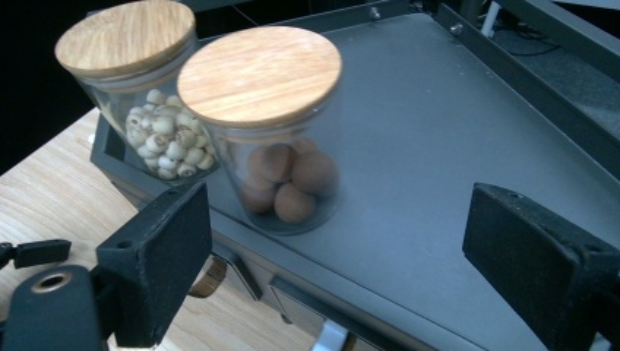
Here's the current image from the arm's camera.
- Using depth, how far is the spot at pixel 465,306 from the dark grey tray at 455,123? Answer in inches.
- 4.9 inches
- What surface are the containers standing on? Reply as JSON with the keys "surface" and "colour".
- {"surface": "flat top with raised edges", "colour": "dark grey"}
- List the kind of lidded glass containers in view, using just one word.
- Jars
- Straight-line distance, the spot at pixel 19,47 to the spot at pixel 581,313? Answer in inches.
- 42.4 inches
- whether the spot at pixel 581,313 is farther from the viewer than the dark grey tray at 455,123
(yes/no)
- No
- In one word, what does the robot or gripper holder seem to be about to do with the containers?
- Grasping
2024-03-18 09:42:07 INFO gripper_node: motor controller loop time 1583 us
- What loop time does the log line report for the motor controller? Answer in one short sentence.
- The reported loop time is 1583 us.
